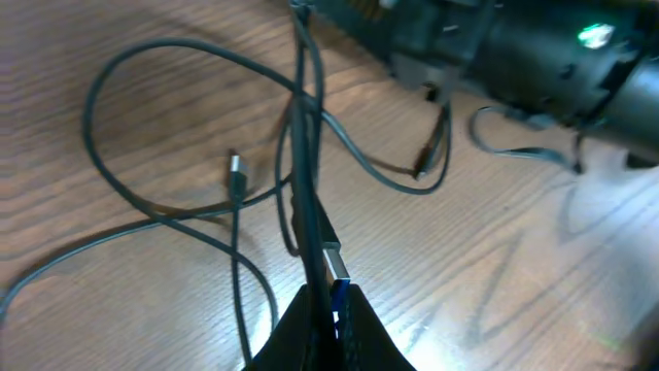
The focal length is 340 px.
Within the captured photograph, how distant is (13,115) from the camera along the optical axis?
20.9 centimetres

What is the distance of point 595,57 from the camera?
0.408 ft

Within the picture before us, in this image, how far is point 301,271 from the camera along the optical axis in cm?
25.2

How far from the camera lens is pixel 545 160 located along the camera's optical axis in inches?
12.92

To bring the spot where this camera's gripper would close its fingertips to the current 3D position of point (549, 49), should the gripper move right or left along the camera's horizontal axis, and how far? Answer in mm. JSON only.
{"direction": "right", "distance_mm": 85}

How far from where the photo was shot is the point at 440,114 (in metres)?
0.297

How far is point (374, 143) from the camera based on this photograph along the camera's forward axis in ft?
0.910

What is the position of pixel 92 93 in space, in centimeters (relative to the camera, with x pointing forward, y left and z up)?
(22.1, 16.1, 6.2)

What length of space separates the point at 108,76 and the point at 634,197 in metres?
0.507

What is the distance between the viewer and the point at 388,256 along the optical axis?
0.273 m

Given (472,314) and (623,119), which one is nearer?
(623,119)

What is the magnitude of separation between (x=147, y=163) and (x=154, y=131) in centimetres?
2.3

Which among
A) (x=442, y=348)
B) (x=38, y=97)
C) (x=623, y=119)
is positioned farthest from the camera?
(x=442, y=348)

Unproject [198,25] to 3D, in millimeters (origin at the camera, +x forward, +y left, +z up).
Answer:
(245, 99, 119)

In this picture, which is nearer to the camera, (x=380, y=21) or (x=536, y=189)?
(x=380, y=21)

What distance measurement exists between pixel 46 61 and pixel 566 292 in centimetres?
46.7

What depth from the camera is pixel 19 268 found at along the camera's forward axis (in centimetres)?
20.4

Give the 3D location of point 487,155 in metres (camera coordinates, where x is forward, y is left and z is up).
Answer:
(0.309, -0.144, 0.029)

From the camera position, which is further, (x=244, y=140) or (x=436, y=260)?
(x=436, y=260)

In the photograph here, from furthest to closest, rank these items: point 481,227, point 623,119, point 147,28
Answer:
point 481,227, point 147,28, point 623,119

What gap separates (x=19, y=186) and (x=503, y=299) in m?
0.378

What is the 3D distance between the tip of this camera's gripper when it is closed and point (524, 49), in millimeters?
122

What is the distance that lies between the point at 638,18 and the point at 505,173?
0.205 meters

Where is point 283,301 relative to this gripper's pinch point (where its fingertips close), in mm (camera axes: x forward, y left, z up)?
(151, 35, -51)

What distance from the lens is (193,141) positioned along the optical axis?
0.238 metres

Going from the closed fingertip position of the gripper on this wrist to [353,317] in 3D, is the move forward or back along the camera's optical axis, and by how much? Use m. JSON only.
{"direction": "back", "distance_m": 0.023}

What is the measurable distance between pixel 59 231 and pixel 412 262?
25.3cm
